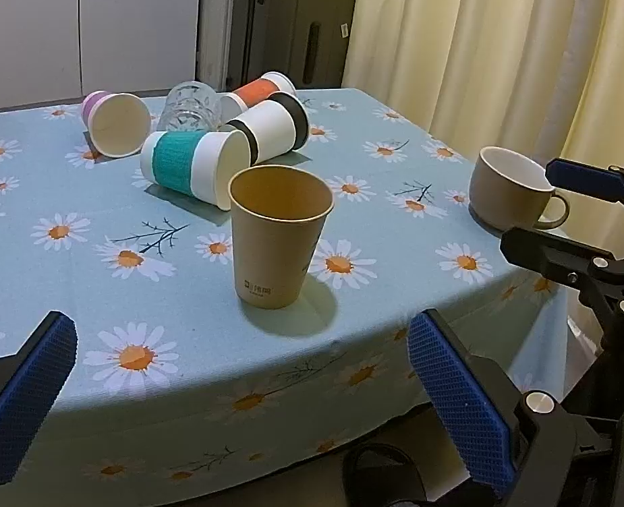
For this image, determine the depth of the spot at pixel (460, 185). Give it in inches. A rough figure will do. 21 in
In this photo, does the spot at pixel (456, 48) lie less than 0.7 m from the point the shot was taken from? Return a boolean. false
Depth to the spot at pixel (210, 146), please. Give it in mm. 348 mm
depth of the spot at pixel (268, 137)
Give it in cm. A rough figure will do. 44 cm
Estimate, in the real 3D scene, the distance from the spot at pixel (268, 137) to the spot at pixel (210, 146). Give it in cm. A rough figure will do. 11 cm
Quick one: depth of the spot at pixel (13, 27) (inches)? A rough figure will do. 44 in
